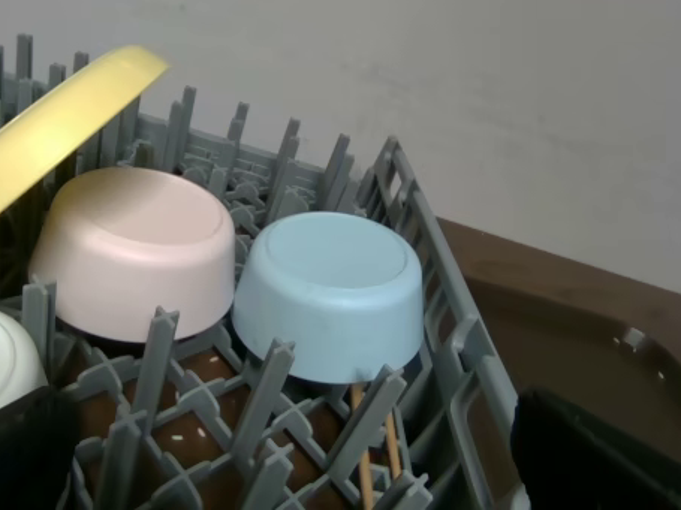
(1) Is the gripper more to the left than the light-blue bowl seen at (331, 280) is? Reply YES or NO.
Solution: YES
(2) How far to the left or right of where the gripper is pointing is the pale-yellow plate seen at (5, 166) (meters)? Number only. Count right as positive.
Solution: -0.106
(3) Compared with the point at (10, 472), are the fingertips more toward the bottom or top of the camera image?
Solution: top
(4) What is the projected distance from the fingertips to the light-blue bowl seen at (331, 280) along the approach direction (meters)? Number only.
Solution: 0.146
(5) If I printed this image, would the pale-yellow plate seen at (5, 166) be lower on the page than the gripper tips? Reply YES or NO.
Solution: NO
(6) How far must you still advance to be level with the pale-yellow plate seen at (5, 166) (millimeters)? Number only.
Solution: 105
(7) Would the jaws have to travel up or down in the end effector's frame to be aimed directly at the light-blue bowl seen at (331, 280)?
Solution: down
